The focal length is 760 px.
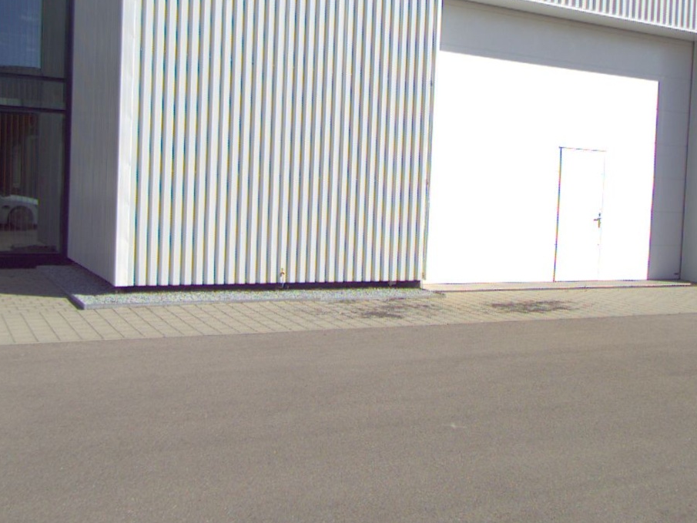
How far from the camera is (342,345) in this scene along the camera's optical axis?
24.5ft

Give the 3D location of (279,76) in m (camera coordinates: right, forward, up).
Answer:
(-0.94, 9.97, 2.37)

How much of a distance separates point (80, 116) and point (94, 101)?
3.34 feet

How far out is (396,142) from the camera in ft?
36.1

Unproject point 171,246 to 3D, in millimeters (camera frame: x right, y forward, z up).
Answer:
(-2258, 9468, 183)

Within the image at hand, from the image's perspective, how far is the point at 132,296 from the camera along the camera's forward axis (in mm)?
9003

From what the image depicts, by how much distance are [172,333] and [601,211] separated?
941 centimetres

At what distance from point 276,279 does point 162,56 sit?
3.23 m

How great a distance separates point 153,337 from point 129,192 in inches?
104

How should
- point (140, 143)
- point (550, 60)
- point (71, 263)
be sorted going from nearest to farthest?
point (140, 143), point (71, 263), point (550, 60)

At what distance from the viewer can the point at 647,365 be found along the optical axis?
7433 mm

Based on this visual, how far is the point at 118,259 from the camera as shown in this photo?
9165mm

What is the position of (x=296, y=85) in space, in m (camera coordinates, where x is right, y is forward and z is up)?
(-0.72, 10.13, 2.29)

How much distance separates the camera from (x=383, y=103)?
10846 mm

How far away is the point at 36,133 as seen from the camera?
12.0 meters

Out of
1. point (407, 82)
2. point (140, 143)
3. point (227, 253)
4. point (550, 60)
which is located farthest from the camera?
point (550, 60)

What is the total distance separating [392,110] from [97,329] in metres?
5.48

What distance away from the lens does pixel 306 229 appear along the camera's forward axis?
1044cm

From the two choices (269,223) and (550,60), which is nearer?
(269,223)

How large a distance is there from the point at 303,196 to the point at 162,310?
272 centimetres

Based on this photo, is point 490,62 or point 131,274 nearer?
point 131,274

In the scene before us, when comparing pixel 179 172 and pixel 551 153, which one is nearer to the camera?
pixel 179 172

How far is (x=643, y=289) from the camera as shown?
12.6 metres
